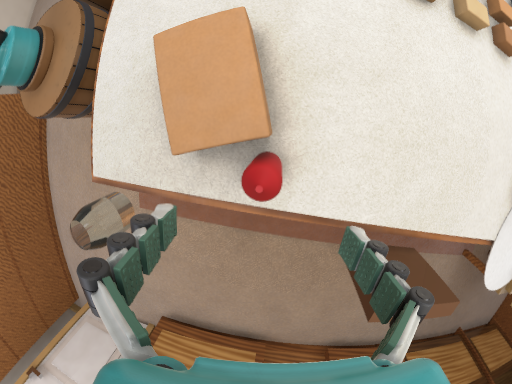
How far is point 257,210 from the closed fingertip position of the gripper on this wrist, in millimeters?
264

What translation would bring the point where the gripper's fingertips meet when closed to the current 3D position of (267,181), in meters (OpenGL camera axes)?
(0.009, 0.038, -0.098)

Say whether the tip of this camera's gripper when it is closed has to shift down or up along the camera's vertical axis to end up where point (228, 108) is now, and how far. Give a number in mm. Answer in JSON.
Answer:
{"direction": "up", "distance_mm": 133}

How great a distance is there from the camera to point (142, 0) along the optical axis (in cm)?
29.7

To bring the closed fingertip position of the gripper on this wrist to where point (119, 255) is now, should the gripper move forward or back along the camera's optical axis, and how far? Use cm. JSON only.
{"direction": "back", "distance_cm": 6.6}

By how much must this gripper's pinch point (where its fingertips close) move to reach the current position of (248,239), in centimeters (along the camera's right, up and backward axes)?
(-4.6, -24.1, -109.4)

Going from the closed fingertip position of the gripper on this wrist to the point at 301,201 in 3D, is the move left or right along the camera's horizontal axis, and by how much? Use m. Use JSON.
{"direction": "right", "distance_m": 0.075}

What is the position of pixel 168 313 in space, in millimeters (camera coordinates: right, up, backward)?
(-709, -984, -1531)

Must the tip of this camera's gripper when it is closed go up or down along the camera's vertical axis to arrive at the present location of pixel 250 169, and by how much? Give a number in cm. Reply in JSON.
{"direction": "up", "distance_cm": 5.3}

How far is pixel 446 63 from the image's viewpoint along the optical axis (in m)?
0.271

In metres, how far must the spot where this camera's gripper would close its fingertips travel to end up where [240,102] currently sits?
0.184

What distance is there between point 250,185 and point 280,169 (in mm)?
57

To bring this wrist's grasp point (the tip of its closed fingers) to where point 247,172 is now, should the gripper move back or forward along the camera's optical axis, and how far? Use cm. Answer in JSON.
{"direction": "forward", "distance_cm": 11.1}

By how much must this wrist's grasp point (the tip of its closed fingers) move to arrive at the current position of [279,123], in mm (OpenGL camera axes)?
(34, 138, -203)

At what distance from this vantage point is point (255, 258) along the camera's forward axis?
1273 millimetres

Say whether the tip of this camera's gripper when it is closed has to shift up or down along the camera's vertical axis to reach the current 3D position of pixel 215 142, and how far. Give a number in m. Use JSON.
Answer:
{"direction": "up", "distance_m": 0.091}

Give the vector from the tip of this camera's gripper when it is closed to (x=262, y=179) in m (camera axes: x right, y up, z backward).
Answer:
(0.003, 0.040, -0.097)

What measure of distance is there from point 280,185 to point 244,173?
45mm

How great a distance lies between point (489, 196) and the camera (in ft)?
1.073

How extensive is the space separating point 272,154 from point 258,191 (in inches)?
4.75
